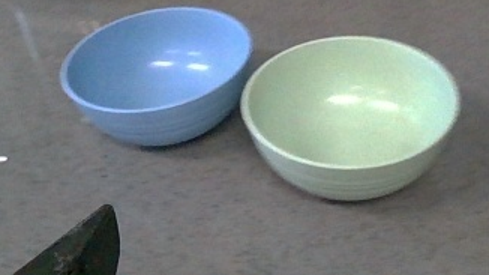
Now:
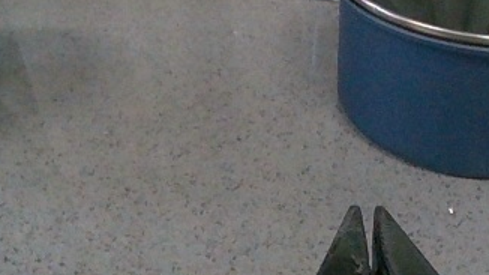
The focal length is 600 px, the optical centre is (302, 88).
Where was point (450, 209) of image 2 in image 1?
out of view
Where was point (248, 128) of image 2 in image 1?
[469, 177]
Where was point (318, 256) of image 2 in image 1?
out of view
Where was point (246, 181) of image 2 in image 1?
[469, 233]
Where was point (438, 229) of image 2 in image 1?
out of view
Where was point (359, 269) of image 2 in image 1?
on the gripper
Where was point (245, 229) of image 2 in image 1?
out of view
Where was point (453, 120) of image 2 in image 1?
out of view
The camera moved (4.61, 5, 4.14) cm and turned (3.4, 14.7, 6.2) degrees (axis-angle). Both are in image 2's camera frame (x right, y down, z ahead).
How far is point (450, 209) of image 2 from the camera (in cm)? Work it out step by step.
In image 1: out of view, so can't triangulate
Depth ≈ 29.8 cm
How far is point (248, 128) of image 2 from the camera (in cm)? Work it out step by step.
In image 1: (469, 177)
Lens distortion: small
Corrected for the turn = (469, 177) rotated by (-3.4, -14.7, -6.2) degrees = (322, 200)
Parallax in x = 322 - 248 = 74 px
Pixels from centre = 322 - 302 = 20 px
Depth = (focal length × move right - pixels from centre × move ahead) / parallax = (600 × 4.61 - 20 × 4.14) / 74 = (2766 - 82.8) / 74 = 2683.2 / 74 = 36.3 cm
